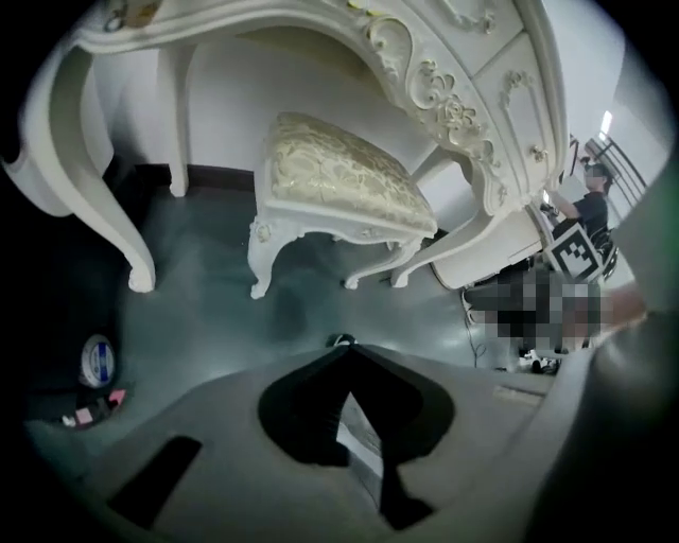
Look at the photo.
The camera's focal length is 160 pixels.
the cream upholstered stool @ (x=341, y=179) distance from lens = 173 mm
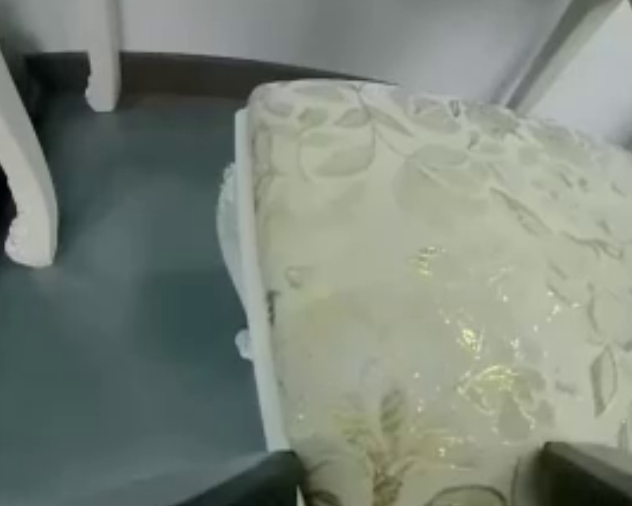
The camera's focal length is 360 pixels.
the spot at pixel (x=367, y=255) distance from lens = 104 mm
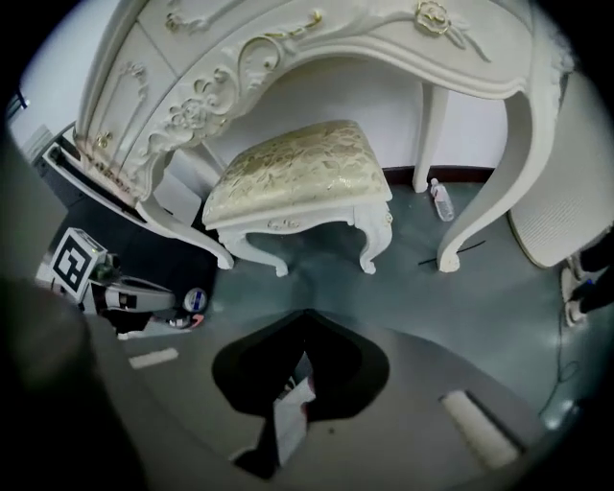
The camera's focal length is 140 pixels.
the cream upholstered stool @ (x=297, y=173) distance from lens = 201 mm
